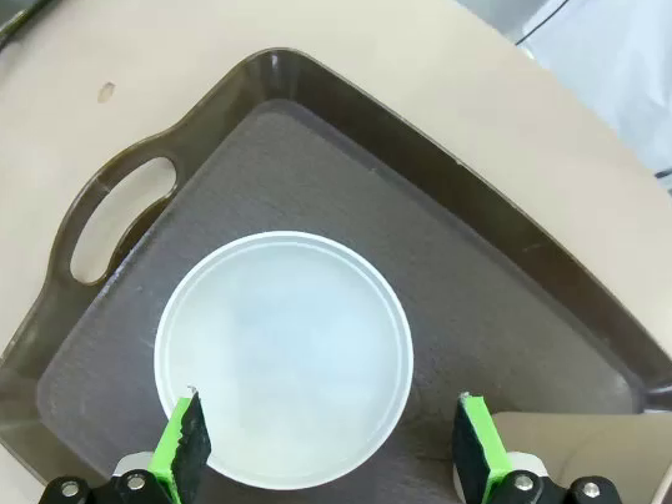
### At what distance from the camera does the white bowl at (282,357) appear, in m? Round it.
The depth is 0.21 m.

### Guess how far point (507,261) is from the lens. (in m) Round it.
Point (507,261) sits about 0.28 m away.

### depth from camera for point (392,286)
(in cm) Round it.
Roughly 26 cm from the viewpoint.

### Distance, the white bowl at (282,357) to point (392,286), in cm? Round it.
I'd say 8 cm.

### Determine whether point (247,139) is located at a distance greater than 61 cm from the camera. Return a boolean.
false

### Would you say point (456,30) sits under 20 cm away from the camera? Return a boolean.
false

